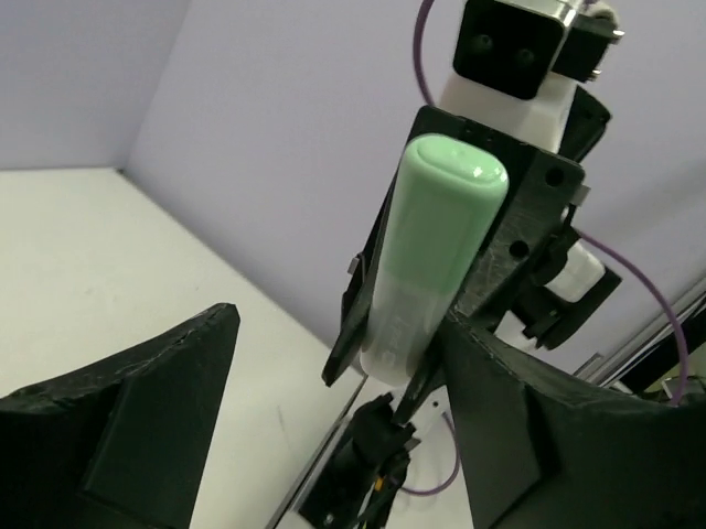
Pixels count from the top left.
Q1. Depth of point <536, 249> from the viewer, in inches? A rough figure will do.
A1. 7 in

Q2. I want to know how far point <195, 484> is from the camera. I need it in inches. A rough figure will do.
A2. 5 in

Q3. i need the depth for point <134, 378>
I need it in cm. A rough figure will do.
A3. 8 cm

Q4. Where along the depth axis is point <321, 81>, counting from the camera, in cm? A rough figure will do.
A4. 77 cm

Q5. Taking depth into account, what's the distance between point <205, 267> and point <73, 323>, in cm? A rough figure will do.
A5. 29 cm

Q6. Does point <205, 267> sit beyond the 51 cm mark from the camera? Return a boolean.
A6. True

